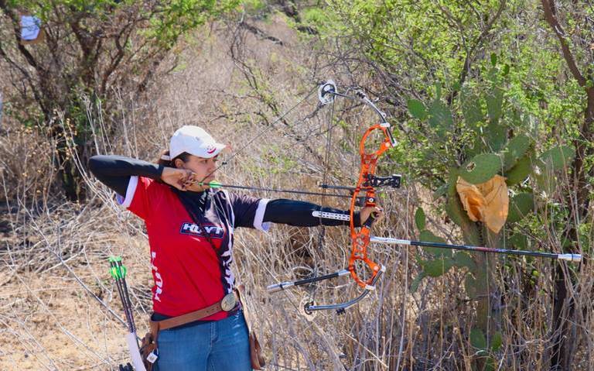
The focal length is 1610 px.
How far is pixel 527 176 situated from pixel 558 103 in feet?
1.44

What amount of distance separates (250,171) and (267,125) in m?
2.69

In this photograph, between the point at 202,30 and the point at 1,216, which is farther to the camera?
the point at 202,30

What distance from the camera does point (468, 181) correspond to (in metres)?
8.00

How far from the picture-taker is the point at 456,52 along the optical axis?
1026cm

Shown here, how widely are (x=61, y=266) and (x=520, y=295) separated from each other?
6.73 meters

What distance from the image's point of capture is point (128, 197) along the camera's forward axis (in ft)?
22.8

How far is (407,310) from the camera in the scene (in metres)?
9.02

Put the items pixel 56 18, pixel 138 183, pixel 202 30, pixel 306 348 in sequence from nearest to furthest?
pixel 138 183 < pixel 306 348 < pixel 56 18 < pixel 202 30

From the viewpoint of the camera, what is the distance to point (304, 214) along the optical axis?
23.3ft

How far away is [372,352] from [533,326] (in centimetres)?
165

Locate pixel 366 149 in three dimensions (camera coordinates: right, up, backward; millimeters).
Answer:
(450, 231, -10453)

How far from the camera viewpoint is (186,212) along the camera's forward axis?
22.6 ft

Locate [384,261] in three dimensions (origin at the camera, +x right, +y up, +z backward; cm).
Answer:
(50, -43, -913)

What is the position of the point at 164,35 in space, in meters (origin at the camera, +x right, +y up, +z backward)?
(-1.41, 1.60, -17.16)

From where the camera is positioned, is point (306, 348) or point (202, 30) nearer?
point (306, 348)

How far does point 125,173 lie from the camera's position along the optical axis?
6914mm

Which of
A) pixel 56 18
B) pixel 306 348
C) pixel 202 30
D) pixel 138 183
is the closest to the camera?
pixel 138 183

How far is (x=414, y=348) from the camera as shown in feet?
29.8

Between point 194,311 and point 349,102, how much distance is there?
5.05 metres

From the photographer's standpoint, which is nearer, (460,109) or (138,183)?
(138,183)

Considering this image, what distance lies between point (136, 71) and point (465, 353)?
1010 centimetres

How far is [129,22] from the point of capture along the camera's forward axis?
16.6 metres
